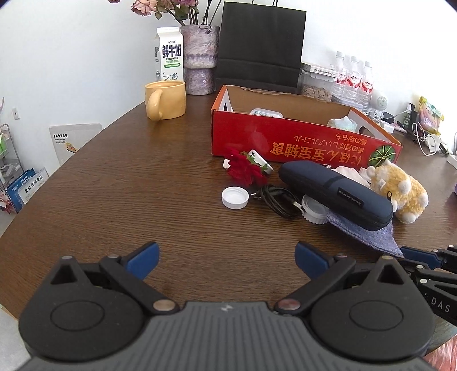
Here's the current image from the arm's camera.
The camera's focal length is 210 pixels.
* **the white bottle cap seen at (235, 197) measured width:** 1.2 inches
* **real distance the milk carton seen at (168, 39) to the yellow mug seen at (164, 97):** 9.8 inches
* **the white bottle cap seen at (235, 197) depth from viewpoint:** 9.4 inches
